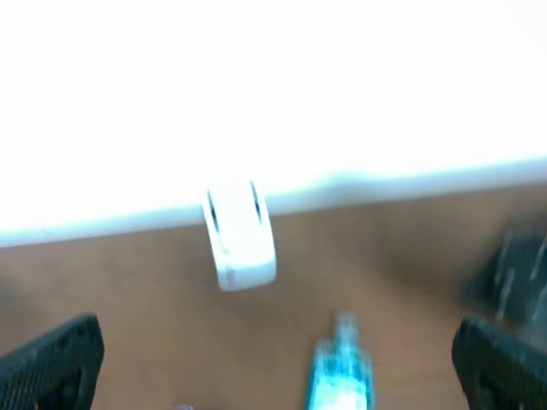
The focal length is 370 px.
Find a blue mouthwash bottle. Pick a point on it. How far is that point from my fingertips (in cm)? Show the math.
Where the fingertips would meet: pixel (271, 336), depth ~ 9.5 cm
Blue mouthwash bottle: pixel (342, 374), depth ~ 45.4 cm
Ahead = object depth - fingertip depth = 45.4 - 9.5 = 35.9 cm
Right of the fingertips ~ 8.4 cm
Down from the fingertips ~ 17.4 cm
Total distance = sqrt(ahead**2 + right**2 + down**2) = sqrt(35.9**2 + 8.4**2 + 17.4**2) = 40.8 cm
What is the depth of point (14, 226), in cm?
57.9
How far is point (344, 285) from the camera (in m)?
0.581
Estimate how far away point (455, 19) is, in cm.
48.9
